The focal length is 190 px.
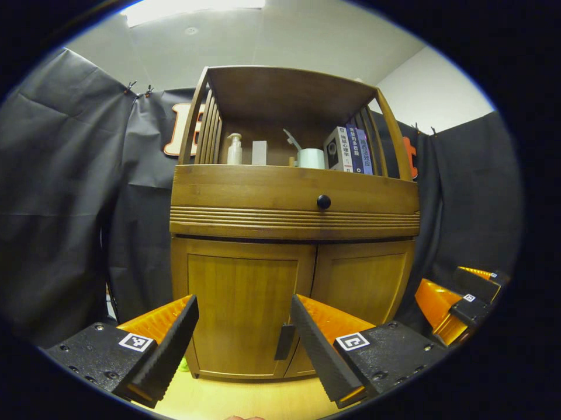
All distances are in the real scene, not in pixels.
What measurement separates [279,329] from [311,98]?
804 mm

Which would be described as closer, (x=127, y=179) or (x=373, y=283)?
(x=373, y=283)

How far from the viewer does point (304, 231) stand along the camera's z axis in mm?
310

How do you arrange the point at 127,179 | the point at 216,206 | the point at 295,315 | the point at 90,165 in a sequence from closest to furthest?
1. the point at 295,315
2. the point at 216,206
3. the point at 90,165
4. the point at 127,179

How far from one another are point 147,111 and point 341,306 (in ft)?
3.670

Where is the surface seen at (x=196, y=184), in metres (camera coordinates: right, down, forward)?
(-0.139, -0.051, 0.288)

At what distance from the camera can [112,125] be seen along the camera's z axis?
1.505ft

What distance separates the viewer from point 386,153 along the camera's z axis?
0.805 meters

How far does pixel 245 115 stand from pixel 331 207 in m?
0.610

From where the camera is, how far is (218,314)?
0.296m

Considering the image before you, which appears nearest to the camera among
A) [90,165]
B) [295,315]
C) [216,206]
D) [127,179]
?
[295,315]

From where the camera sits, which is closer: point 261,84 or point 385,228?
point 385,228

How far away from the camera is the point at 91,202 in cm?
39.7

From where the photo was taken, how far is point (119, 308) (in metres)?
0.453

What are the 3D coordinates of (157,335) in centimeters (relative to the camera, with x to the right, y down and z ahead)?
(-6.4, 8.2, 6.5)

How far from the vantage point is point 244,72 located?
0.438 m

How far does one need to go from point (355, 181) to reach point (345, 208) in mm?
65

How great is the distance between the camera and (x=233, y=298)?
30.3 centimetres

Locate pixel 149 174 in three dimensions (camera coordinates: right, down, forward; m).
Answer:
(-0.519, -0.168, 0.608)

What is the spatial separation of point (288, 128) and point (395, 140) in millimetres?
437

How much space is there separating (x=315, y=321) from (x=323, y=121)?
828 mm

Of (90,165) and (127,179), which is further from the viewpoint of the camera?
(127,179)

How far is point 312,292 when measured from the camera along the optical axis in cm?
32.6
